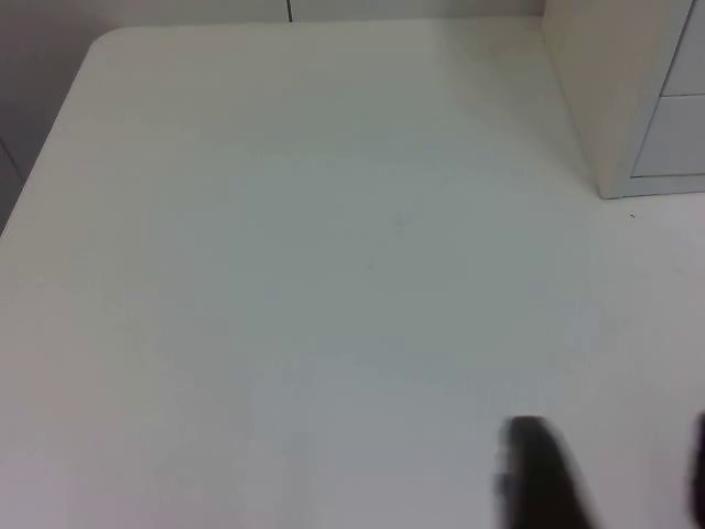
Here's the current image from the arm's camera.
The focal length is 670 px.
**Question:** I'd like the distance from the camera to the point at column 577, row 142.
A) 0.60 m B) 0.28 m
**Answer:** A

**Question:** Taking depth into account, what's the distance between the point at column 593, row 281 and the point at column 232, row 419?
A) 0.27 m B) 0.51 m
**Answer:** A

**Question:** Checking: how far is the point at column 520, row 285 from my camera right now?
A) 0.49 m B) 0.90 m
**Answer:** A

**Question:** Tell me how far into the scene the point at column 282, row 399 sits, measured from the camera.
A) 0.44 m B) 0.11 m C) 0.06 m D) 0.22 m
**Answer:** A

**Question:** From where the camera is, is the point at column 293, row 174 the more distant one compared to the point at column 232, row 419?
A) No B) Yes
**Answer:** B

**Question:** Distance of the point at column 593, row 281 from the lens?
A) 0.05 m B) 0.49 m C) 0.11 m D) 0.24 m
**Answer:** B

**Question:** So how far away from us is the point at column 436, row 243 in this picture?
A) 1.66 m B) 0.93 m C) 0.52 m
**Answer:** C

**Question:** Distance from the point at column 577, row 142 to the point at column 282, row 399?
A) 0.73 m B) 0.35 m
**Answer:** B

